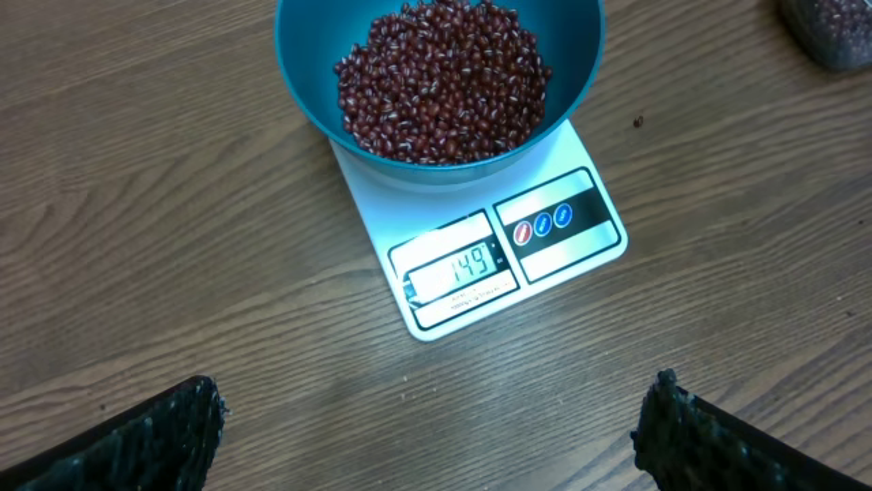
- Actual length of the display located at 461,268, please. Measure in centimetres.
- 5.2 centimetres
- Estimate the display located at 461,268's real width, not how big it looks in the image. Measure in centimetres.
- 2.1 centimetres
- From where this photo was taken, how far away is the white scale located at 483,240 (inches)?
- 11.1 inches
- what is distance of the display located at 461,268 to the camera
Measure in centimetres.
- 27.9 centimetres
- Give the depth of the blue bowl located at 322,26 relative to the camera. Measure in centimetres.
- 25.9 centimetres
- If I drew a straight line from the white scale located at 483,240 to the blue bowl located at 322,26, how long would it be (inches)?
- 6.3 inches
